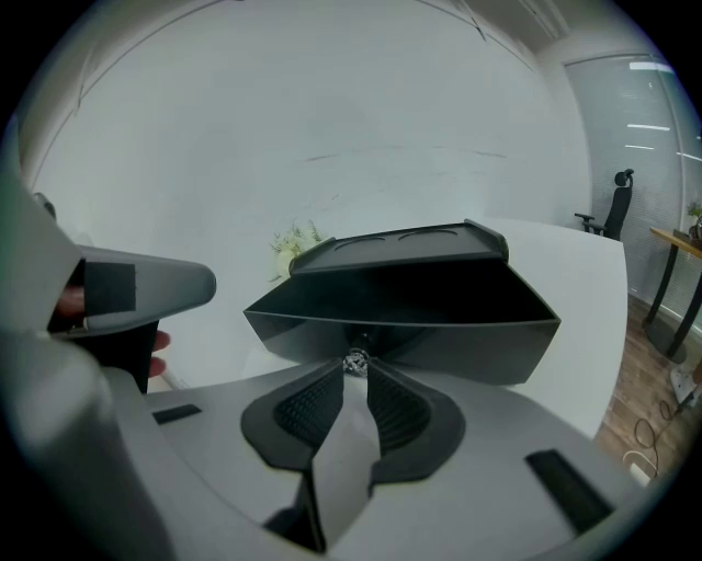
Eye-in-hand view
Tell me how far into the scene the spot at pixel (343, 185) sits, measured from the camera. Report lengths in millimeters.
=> Maybe 451 mm.
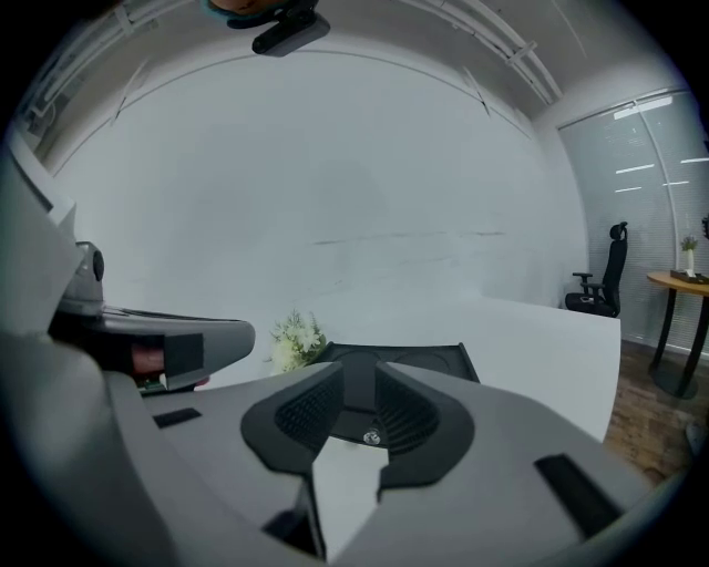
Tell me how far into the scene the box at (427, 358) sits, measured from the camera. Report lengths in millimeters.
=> Maybe 226 mm.
